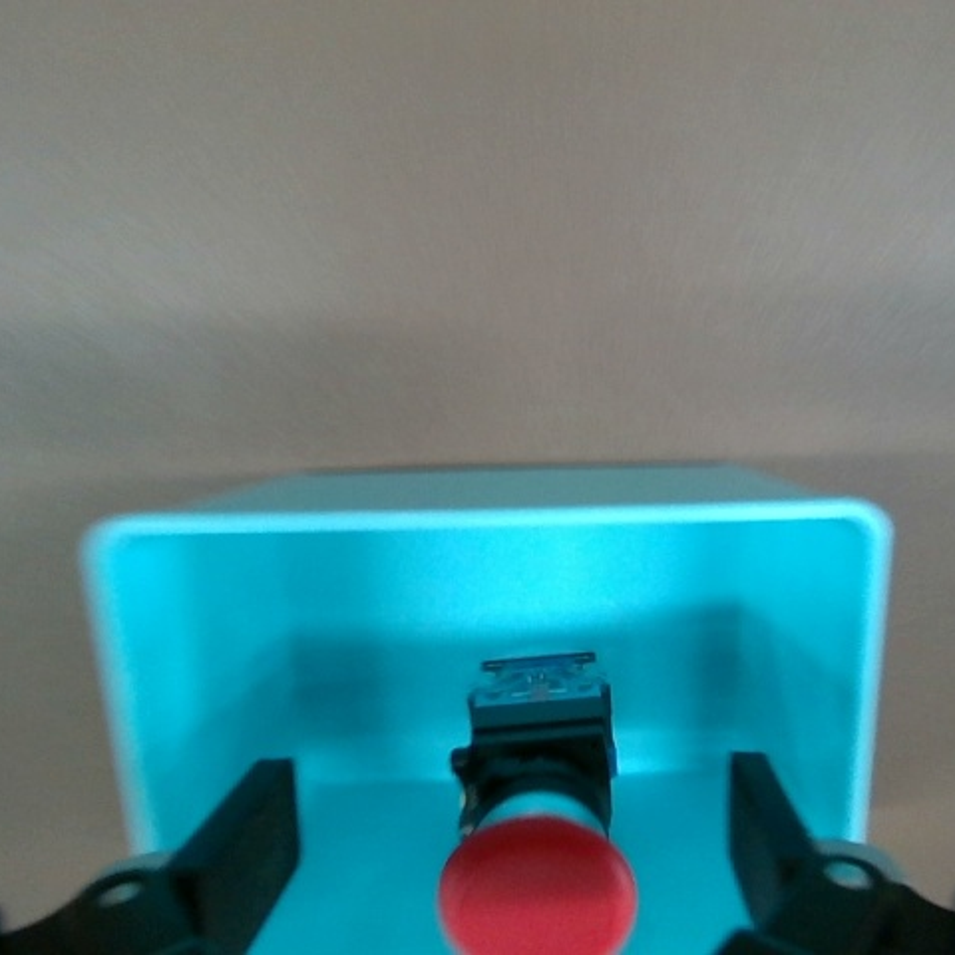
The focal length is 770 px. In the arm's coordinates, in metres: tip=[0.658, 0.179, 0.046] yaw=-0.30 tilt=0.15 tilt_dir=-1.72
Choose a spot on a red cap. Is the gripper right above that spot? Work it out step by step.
Red cap: pixel (534, 884)
Where the gripper would land: (516, 777)
Offset right in the picture ≈ 0.004 m
Offset up in the picture ≈ -0.006 m
Picture right, in the arm's axes = (cos(yaw), sin(yaw)) = (cos(-0.30), sin(-0.30)) = (0.955, -0.296)
Picture up, in the arm's axes = (-sin(yaw), cos(yaw)) = (0.296, 0.955)
Move = offset right * picture right + offset up * picture up = 0.004 * (0.955, -0.296) + (-0.006) * (0.296, 0.955) = (0.002, -0.007) m
Target = tip + move = (0.658, 0.179) + (0.002, -0.007) = (0.660, 0.172) m
Distance to move = sqrt(0.002^2 + (-0.007)^2) = 0.007 m
Lined up (within 0.02 m)? 0.007 < 0.02, so yes
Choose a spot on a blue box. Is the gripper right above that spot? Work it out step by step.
Blue box: pixel (309, 617)
Where the gripper would land: (516, 777)
Offset right in the picture ≈ -0.060 m
Offset up in the picture ≈ 0.014 m
Picture right, in the arm's axes = (cos(yaw), sin(yaw)) = (cos(-0.30), sin(-0.30)) = (0.955, -0.296)
Picture up, in the arm's axes = (-sin(yaw), cos(yaw)) = (0.296, 0.955)
Move = offset right * picture right + offset up * picture up = -0.060 * (0.955, -0.296) + 0.014 * (0.296, 0.955) = (-0.053, 0.031) m
Target = tip + move = (0.658, 0.179) + (-0.053, 0.031) = (0.605, 0.210) m
Distance to move = sqrt((-0.053)^2 + 0.031^2) = 0.061 m
Lined up (within 0.02 m)? 0.061 >= 0.02, so no
